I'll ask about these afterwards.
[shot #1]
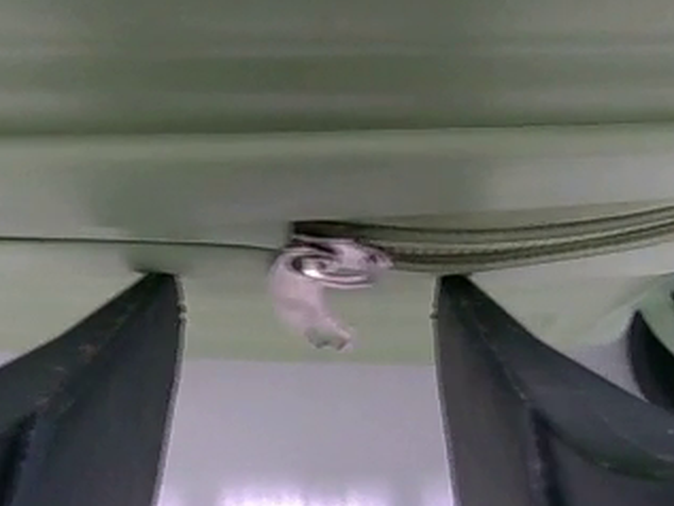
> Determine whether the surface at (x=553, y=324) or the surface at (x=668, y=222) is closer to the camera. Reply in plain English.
Between the surface at (x=668, y=222) and the surface at (x=553, y=324), the nearer to the camera turns out to be the surface at (x=668, y=222).
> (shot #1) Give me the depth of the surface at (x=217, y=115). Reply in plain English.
The depth of the surface at (x=217, y=115) is 10.1 cm.
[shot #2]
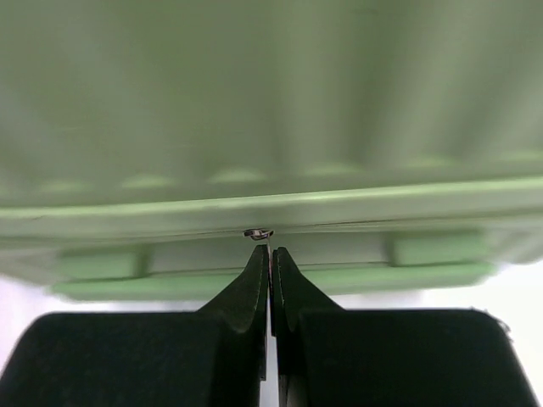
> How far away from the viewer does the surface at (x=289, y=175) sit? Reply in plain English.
The surface at (x=289, y=175) lies at roughly 12.9 cm from the camera.
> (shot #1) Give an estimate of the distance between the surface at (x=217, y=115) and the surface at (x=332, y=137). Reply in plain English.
The vector from the surface at (x=217, y=115) to the surface at (x=332, y=137) has a length of 1.4 cm.
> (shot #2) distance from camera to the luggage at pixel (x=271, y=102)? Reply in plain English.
The range from the camera to the luggage at pixel (x=271, y=102) is 10.2 cm.
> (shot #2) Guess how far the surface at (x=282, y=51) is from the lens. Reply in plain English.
The estimated depth of the surface at (x=282, y=51) from the camera is 8.9 cm.
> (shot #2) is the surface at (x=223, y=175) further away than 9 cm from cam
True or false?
true
